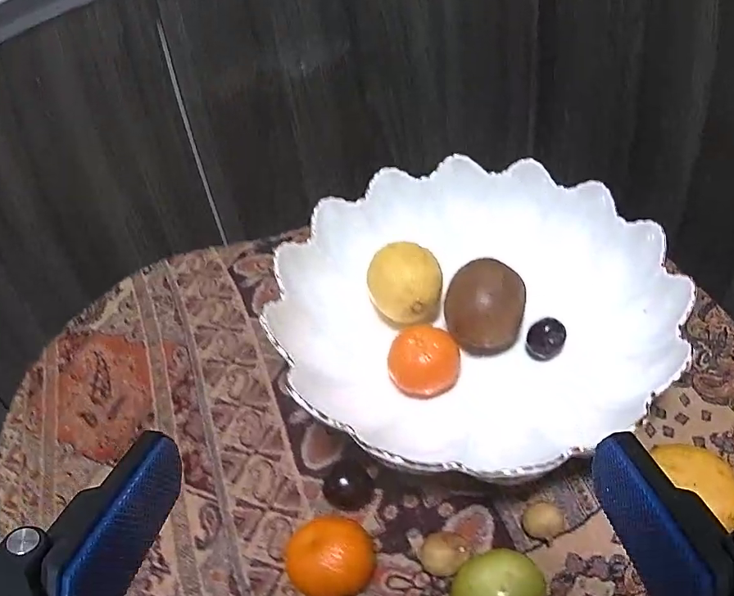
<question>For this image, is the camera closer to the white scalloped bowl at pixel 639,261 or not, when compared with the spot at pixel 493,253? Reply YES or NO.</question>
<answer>YES</answer>
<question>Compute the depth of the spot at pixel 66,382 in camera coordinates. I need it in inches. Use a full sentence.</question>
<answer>The range from the camera to the spot at pixel 66,382 is 14.5 inches.</answer>
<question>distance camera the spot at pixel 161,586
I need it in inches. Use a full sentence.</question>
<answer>The spot at pixel 161,586 has a depth from the camera of 9.6 inches.</answer>
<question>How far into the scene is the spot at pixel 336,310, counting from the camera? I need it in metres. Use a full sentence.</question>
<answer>The estimated depth of the spot at pixel 336,310 from the camera is 0.366 metres.</answer>
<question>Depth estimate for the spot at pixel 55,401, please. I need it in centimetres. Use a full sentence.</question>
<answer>The camera is separated from the spot at pixel 55,401 by 35.6 centimetres.</answer>
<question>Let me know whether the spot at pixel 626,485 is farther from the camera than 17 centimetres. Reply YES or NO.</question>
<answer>NO</answer>
